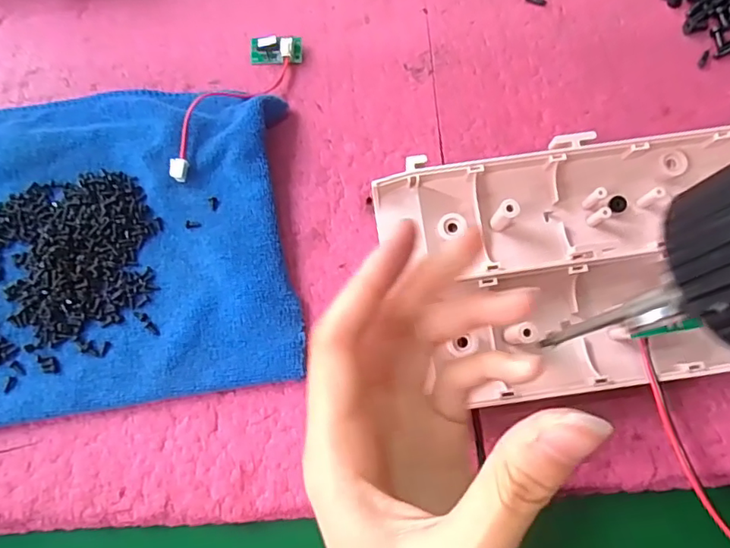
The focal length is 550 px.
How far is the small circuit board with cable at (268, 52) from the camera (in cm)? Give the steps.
Edges: (300, 38), (169, 173)
Physical size ≈ 10.0 cm
Size in the image = sqrt((300 - 169)^2 + (173 - 38)^2) = 188 px
Depth = focal length * physical size / size in the image = 550 * 10.0 / 188 = 29.3 cm
